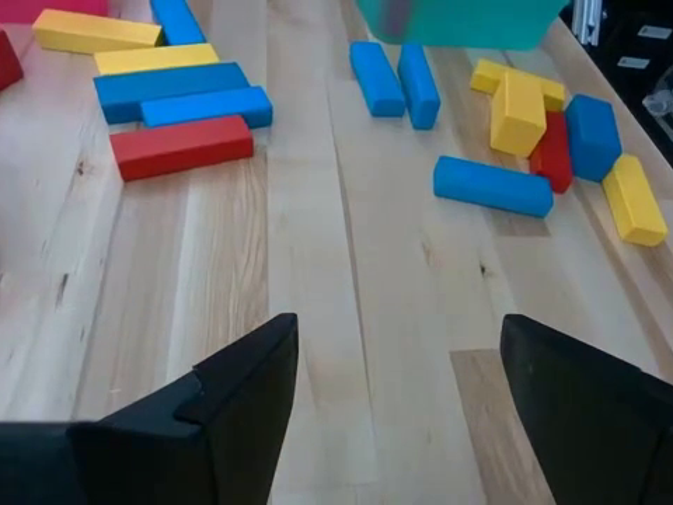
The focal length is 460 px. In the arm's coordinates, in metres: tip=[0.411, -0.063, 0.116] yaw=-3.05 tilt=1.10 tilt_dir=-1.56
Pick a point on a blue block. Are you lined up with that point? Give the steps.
Blue block: at (476, 183)
Going straight down, the gripper lands at: (348, 473)
Offset right in the picture ≈ 0.073 m
Offset up in the picture ≈ 0.166 m
Picture right, in the arm's axes = (cos(yaw), sin(yaw)) = (cos(-3.05), sin(-3.05)) = (-0.996, -0.091)
Picture up, in the arm's axes = (-sin(yaw), cos(yaw)) = (0.091, -0.996)
Move = offset right · picture right + offset up · picture up = 0.073 · (-0.996, -0.091) + 0.166 · (0.091, -0.996) = (-0.058, -0.172) m
Target = tip + move = (0.411, -0.063) + (-0.058, -0.172) = (0.353, -0.235) m
Distance to move = √((-0.058)² + (-0.172)²) = 0.182 m
Lined up (within 0.02 m)? 0.182 ≥ 0.02, so no
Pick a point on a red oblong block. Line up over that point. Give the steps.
Red oblong block: at (550, 159)
Going straight down, the gripper lands at: (348, 473)
Offset right in the picture ≈ 0.133 m
Offset up in the picture ≈ 0.201 m
Picture right, in the arm's axes = (cos(yaw), sin(yaw)) = (cos(-3.05), sin(-3.05)) = (-0.996, -0.091)
Picture up, in the arm's axes = (-sin(yaw), cos(yaw)) = (0.091, -0.996)
Move = offset right · picture right + offset up · picture up = 0.133 · (-0.996, -0.091) + 0.201 · (0.091, -0.996) = (-0.114, -0.212) m
Target = tip + move = (0.411, -0.063) + (-0.114, -0.212) = (0.297, -0.275) m
Distance to move = √((-0.114)² + (-0.212)²) = 0.241 m
Lined up before moving (within 0.02 m)? 0.241 ≥ 0.02, so no
